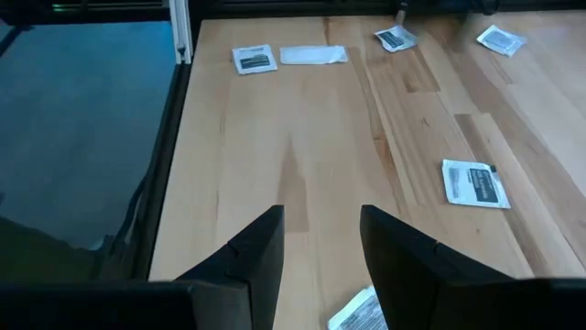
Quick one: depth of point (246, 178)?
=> 28.9cm
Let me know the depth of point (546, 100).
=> 35.8cm
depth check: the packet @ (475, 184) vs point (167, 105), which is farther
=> point (167, 105)
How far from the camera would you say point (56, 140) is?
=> 31.2cm
